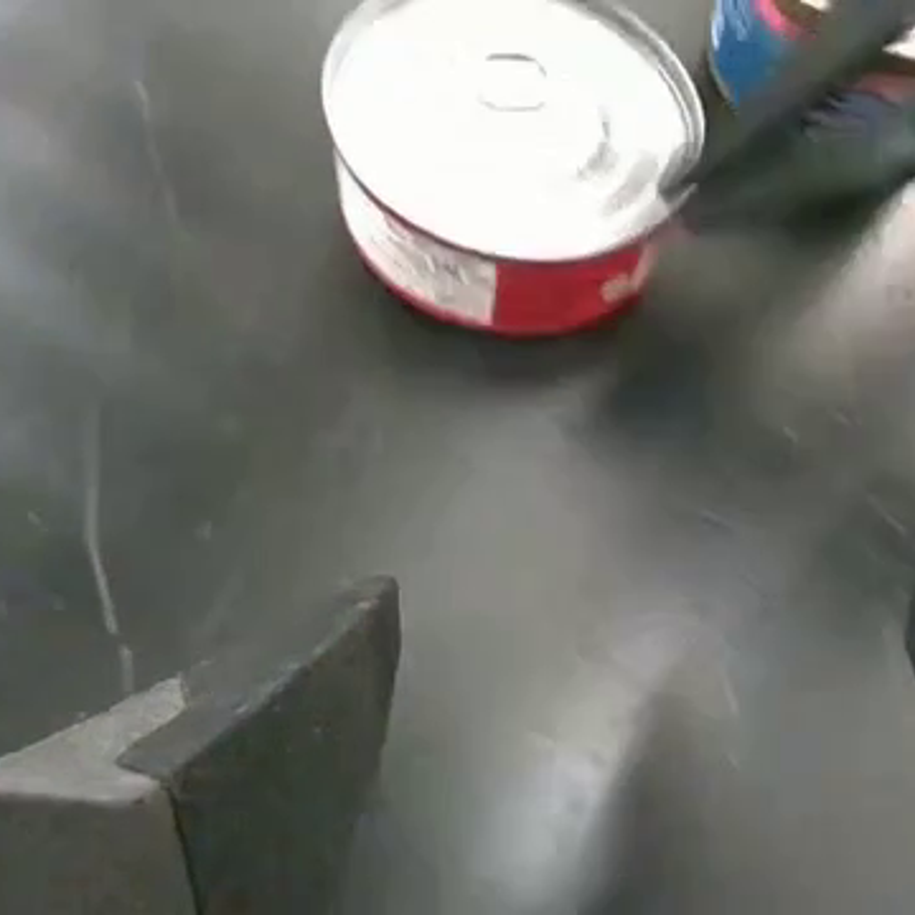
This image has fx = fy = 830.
**Question:** How far back from the lens is the silver lid @ <512, 105>? (Unit: cm)
**Answer:** 16.7cm

**Question:** Which way is the silver lid @ <512, 105> from the fingertips, left or right, and how far? (Unit: cm)
**Answer:** Left 2.5cm

**Question:** Using the camera on my hand, how far up or down is the silver lid @ <512, 105> from where I point? (Unit: cm)
**Answer:** Up 6.7cm

